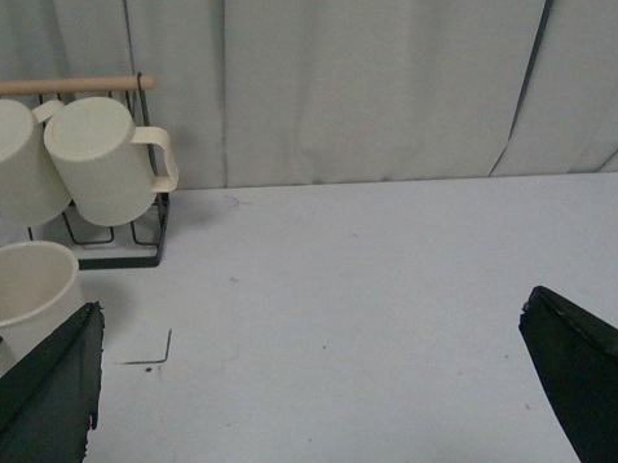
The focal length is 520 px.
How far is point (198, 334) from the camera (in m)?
0.443
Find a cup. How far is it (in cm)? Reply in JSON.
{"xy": [96, 144], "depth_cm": 42.5}
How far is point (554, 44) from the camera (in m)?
0.554
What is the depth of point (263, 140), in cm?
60.5
